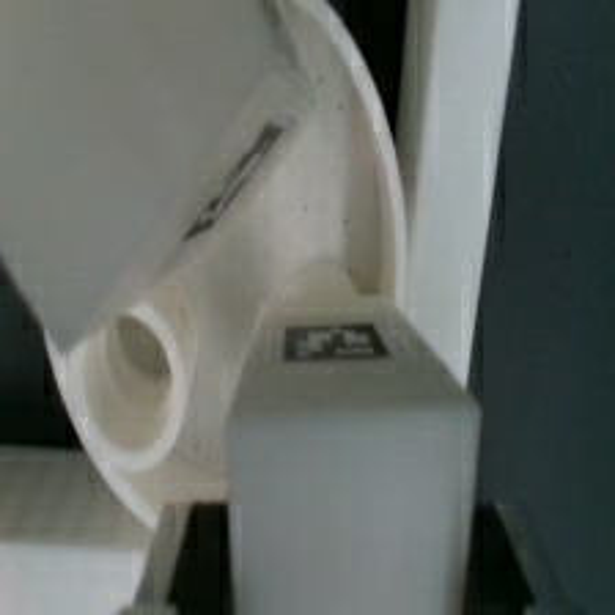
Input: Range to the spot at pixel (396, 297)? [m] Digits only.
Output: 0.122
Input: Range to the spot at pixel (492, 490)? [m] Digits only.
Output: 0.174
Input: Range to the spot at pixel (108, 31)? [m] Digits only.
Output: 0.048
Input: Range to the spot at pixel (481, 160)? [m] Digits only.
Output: 0.114
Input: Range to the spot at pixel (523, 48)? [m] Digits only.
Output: 0.139
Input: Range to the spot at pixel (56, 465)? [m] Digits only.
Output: 0.160
